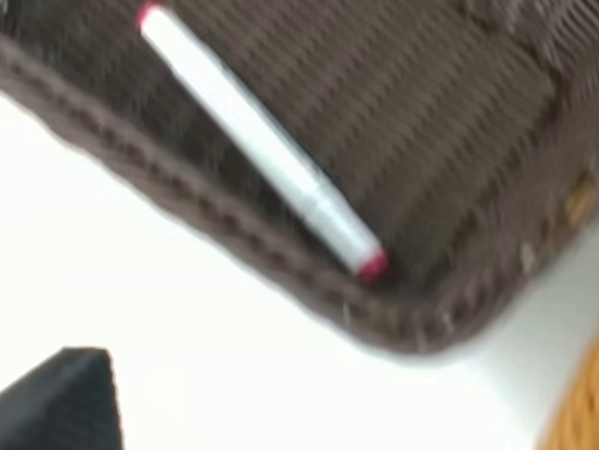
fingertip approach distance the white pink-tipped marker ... 27cm
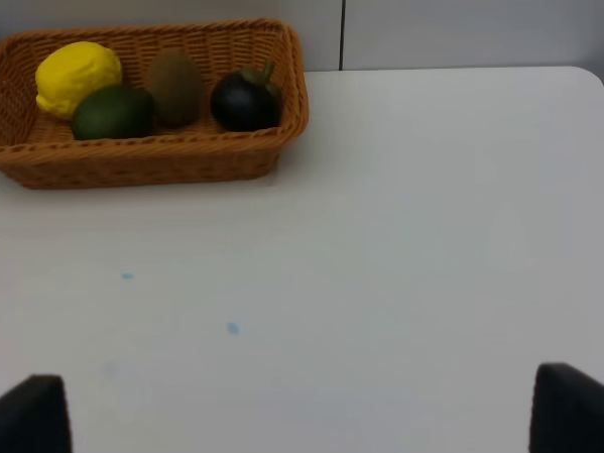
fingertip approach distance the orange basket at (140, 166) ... 42cm
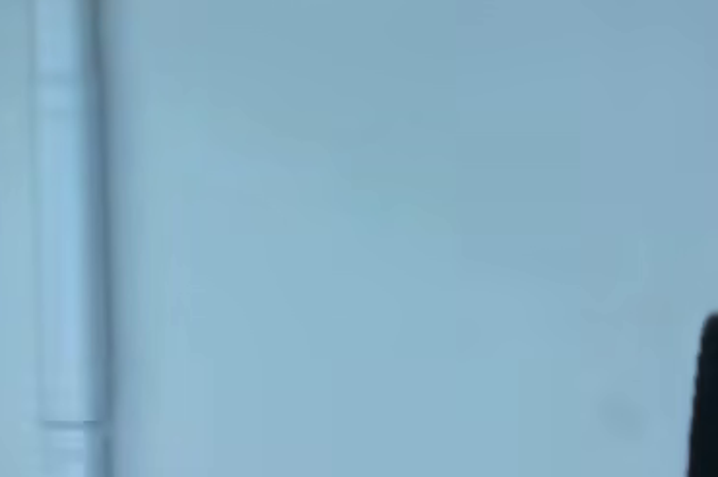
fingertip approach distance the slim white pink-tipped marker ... 15cm
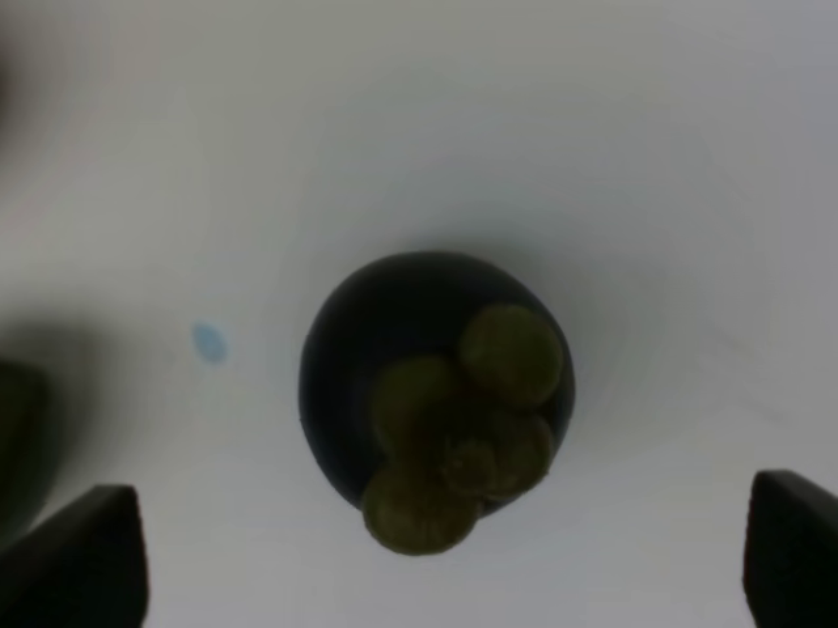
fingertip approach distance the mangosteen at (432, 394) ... 4cm
